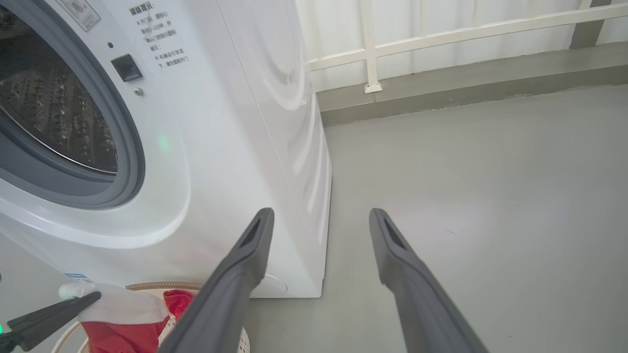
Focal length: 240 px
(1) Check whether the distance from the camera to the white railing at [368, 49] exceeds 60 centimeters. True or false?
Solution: True
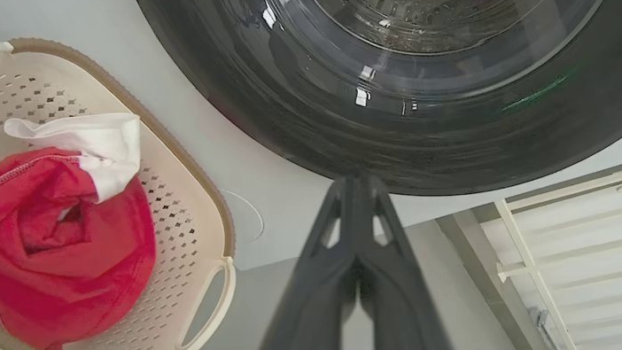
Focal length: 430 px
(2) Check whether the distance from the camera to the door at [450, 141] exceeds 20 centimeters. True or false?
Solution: True
